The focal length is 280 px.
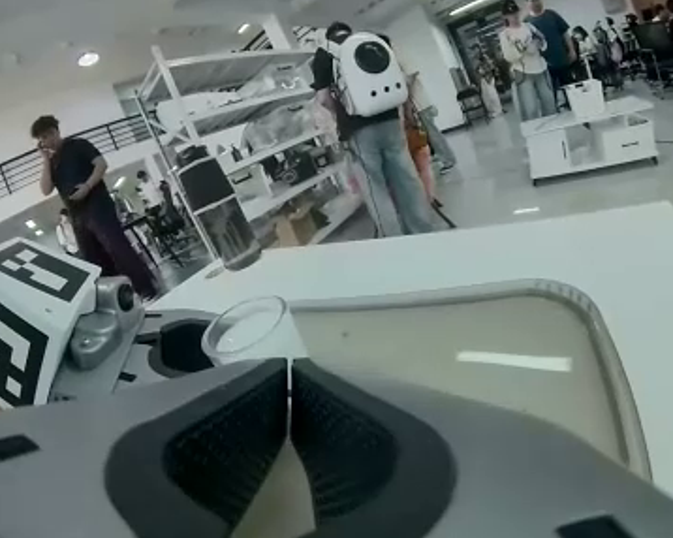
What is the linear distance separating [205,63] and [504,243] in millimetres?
2348

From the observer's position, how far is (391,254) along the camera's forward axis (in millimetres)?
368

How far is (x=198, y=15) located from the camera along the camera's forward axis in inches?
78.15

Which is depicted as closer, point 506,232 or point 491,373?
point 491,373

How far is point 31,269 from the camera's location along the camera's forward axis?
0.106 m

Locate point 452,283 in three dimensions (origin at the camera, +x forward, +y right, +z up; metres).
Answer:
(0.269, 0.110, -0.015)

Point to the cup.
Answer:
(237,328)

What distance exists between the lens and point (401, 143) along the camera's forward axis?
1.517 meters

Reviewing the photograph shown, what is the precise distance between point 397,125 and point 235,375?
1636 millimetres

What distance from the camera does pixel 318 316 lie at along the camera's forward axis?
1.001ft

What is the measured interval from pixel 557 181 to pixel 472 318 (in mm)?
2461

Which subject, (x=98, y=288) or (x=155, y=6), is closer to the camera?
(x=98, y=288)

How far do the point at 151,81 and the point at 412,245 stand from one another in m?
2.315

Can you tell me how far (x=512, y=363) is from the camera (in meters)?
0.172

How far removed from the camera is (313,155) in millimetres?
2778

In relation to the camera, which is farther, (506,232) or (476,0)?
(476,0)

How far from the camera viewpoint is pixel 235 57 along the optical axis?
71.62 inches

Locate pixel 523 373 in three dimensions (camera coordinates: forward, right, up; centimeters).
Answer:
(16.3, 11.5, -6.7)
